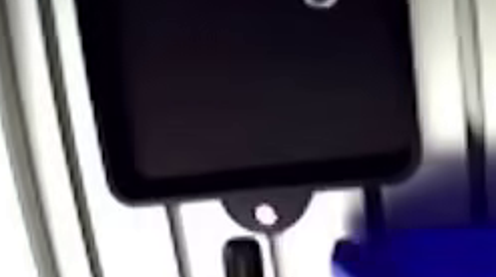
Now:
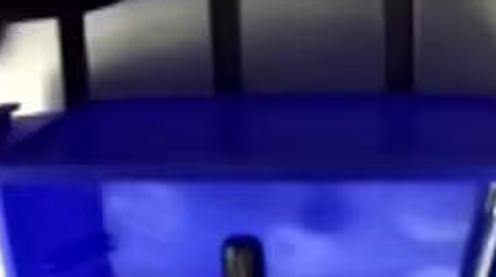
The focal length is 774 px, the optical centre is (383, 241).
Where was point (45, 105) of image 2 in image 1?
[350, 231]
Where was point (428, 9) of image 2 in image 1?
out of view
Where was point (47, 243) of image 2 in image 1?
out of view
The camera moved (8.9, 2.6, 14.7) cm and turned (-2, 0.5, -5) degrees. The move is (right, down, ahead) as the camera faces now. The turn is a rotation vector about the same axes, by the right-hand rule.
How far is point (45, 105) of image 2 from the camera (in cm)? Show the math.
In image 1: (350, 231)
Lens distortion: too large to triangulate
Depth by eye: about 22.6 cm
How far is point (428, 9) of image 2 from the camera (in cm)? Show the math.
In image 1: out of view, so can't triangulate
Depth by eye: about 20.9 cm
